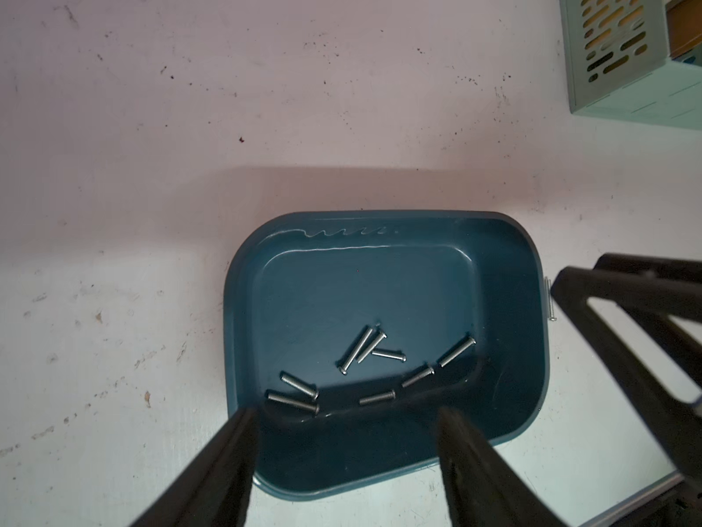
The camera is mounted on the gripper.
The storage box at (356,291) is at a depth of 25.9 centimetres.
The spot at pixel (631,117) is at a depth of 38.0 centimetres.
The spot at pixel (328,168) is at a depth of 25.8 centimetres.
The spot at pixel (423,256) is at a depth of 28.2 centimetres.
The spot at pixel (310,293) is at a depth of 24.6 centimetres.
